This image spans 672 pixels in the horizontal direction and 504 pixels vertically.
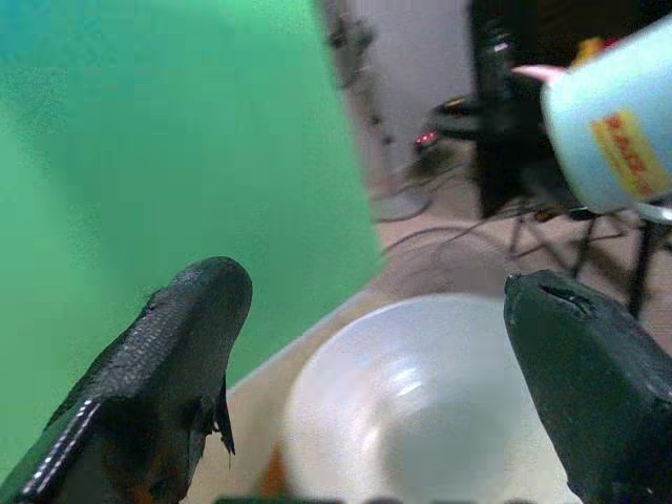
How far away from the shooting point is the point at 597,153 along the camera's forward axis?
0.631 feet

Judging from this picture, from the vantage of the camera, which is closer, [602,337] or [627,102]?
[602,337]

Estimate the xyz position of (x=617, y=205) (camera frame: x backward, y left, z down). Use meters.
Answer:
(-0.204, -0.135, -0.023)

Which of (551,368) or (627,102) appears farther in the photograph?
(627,102)

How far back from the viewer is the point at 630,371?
0.204 ft

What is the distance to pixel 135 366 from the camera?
6.0cm

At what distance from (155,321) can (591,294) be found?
0.077 meters

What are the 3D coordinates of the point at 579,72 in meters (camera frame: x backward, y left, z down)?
(-0.205, -0.117, -0.088)

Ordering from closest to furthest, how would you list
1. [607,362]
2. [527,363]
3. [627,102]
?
[607,362] < [527,363] < [627,102]

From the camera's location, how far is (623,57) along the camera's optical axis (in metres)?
0.190

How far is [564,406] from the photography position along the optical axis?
0.076 meters

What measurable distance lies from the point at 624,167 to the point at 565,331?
15.0 centimetres

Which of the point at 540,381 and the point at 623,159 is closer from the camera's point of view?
the point at 540,381

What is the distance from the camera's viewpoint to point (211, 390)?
3.14 inches

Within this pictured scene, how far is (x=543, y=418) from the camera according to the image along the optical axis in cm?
8.4

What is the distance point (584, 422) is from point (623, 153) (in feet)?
0.526

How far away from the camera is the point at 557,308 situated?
0.081m

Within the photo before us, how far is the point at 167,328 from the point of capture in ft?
0.220

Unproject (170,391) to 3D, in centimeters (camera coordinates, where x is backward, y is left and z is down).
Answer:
(-6.4, 2.5, 2.1)

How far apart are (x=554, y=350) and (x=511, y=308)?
2.1 centimetres

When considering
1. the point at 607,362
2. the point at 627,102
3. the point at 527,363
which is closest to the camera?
the point at 607,362

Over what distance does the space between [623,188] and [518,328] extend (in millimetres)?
141
